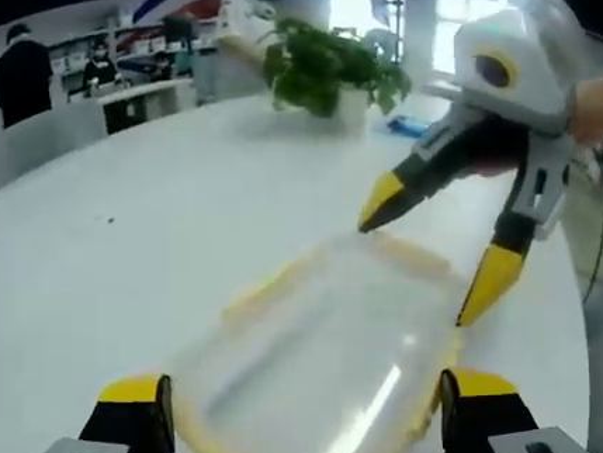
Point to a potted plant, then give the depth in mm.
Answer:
[332, 66], 581 mm

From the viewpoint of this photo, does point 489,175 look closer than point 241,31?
Yes

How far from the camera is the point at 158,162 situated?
1.785 feet

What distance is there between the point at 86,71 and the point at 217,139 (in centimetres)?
381.4

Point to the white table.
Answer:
[100,252]

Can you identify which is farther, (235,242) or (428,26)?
(428,26)

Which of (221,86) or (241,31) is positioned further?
(221,86)

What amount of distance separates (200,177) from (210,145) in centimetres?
18.5

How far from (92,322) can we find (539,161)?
0.36 m

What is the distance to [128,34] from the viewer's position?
3.55 metres

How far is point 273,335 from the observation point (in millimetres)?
205

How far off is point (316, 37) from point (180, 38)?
12.587 ft

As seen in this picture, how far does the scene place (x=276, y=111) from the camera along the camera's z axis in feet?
3.02

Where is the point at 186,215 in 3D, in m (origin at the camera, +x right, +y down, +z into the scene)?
(-0.150, -0.014, 0.368)

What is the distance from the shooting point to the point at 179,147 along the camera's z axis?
628mm

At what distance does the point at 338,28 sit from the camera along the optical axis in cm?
60.9

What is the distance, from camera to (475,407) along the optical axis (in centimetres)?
6.8

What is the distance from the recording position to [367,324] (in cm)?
21.6

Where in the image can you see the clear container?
[316, 379]

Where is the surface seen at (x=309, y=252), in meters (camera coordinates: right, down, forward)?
(0.009, 0.027, 0.309)
